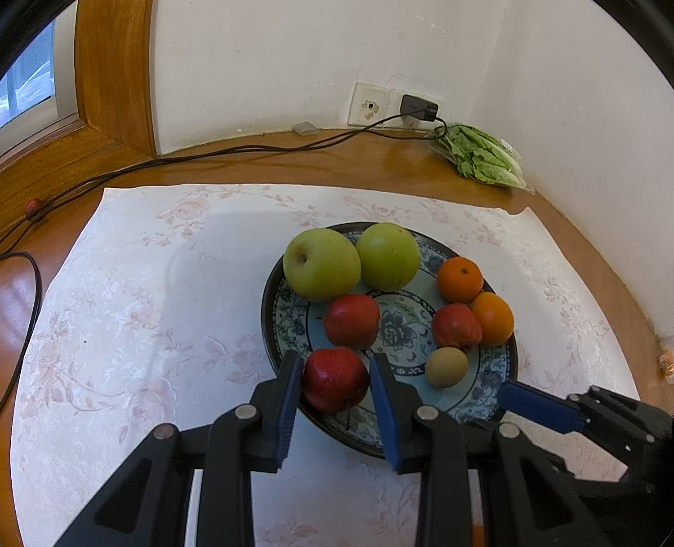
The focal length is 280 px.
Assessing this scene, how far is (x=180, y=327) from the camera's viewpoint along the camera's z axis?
14.5cm

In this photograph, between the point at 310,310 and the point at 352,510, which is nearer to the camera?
the point at 352,510

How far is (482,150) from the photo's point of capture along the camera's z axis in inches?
16.65

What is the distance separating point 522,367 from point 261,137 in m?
0.44

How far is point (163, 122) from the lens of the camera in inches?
10.83

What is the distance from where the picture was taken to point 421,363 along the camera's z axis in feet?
0.52

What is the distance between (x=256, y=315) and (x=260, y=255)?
0.179 feet

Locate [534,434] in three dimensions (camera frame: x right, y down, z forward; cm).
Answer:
(14.6, 11.5, 13.5)

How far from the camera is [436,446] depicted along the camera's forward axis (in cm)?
6.0

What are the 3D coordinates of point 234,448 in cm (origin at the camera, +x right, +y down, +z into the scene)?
(-2.7, 4.6, 5.8)

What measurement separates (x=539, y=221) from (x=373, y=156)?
0.28 m

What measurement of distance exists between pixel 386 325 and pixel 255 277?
3.70 inches

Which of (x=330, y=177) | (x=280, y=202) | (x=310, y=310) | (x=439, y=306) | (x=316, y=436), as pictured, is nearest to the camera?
(x=316, y=436)

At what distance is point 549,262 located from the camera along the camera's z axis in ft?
0.94

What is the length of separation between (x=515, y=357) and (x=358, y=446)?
127 millimetres

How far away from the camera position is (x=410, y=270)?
0.18 metres

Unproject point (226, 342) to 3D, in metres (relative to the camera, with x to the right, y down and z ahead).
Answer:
(-0.064, 0.040, 0.147)

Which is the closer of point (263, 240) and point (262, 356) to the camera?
point (262, 356)

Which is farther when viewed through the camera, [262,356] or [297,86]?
[297,86]

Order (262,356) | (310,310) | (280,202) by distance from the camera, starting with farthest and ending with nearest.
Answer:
(280,202), (310,310), (262,356)

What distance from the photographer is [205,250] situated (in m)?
0.19

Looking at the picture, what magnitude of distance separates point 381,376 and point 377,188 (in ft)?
0.88

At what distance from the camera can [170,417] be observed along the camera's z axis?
0.357 feet
